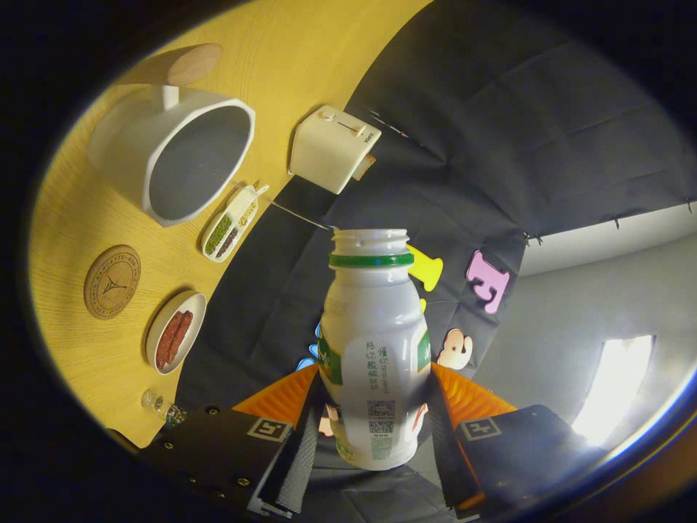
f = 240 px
What depth would a depth sensor at the camera report for the bottle at (373, 349) (inches)?
approximately 3.6 in
The spot at (390, 244) — depth (inches)?
approximately 3.9 in
Is the narrow tray at (229, 222) out past 10 in from the camera? Return a boolean.
true
Please verify whether the lens is less than 9 in from the spot at (329, 164). Return a boolean.
false
what depth is the pale boxy toaster at (333, 148) at
Use inches.
approximately 17.3 in
What's the depth to the spot at (293, 154) (inches)?
approximately 19.6 in
